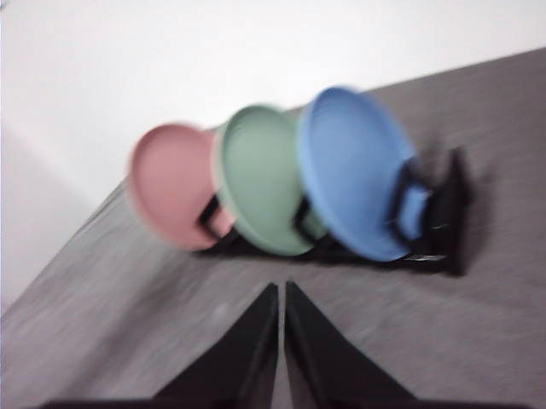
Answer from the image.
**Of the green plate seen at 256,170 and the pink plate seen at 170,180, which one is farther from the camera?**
The pink plate

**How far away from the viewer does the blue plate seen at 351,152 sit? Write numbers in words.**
Seventeen inches

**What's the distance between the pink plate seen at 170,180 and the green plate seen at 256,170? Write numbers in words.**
Seven inches

